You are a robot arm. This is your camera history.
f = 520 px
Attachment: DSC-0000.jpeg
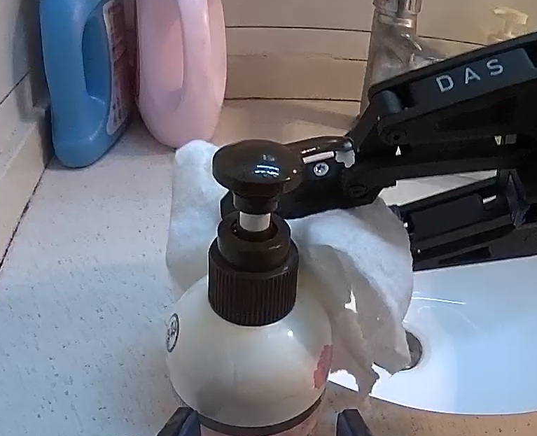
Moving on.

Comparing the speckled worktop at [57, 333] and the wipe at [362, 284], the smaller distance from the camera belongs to the wipe.
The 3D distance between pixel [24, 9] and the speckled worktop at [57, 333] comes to 303 millimeters.
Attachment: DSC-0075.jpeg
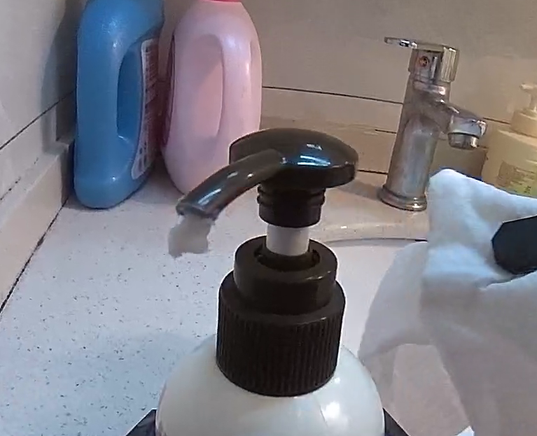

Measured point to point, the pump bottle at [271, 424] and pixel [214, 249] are 297 millimeters apart.
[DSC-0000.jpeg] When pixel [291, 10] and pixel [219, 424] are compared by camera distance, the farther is pixel [291, 10].
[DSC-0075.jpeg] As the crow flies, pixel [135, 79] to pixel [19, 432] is 299 millimeters.
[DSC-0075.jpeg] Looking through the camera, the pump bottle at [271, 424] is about 97 millimeters away.
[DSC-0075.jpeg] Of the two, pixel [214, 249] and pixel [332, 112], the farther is pixel [332, 112].
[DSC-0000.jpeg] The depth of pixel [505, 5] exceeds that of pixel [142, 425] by 314 millimeters.
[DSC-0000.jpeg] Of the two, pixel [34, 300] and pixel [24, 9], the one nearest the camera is pixel [34, 300].
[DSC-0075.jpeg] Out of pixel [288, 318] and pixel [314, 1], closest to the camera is pixel [288, 318].
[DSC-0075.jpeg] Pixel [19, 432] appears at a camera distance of 211 millimeters.
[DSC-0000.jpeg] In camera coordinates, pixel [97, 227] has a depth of 369 millimeters.
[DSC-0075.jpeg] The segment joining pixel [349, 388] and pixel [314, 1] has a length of 494 millimeters.
